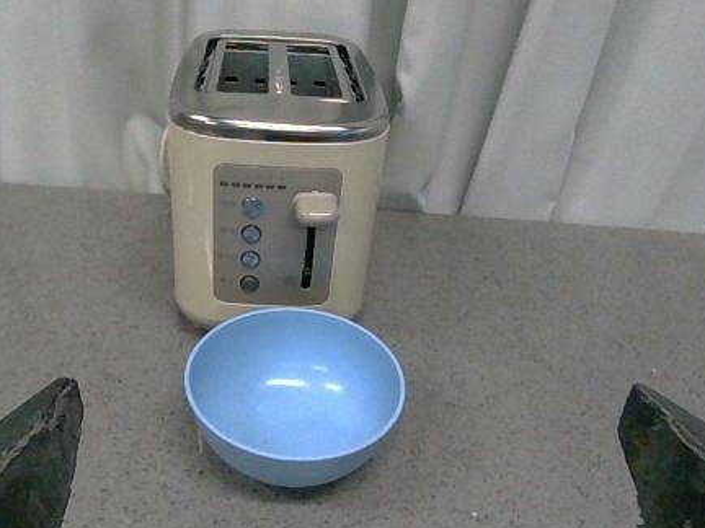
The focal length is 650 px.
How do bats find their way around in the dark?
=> Many bats use echolocation, making high-pitched sounds and listening for the echoes.
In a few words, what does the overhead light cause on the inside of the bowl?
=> Bright white reflections
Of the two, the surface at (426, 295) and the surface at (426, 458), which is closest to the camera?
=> the surface at (426, 458)
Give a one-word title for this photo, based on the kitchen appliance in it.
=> Toaster
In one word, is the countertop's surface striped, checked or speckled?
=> Speckled
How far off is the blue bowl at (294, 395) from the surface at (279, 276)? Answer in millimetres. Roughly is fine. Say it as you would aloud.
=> eighty-five millimetres
